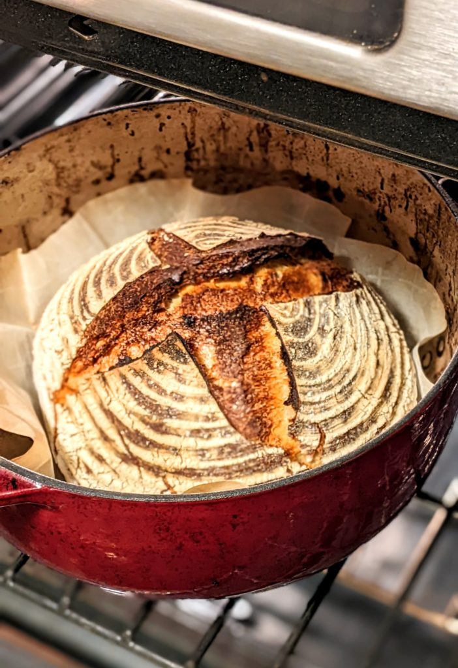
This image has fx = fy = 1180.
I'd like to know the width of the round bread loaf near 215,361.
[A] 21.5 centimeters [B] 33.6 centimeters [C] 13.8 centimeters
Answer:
A
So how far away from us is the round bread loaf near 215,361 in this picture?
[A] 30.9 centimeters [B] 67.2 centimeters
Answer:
B
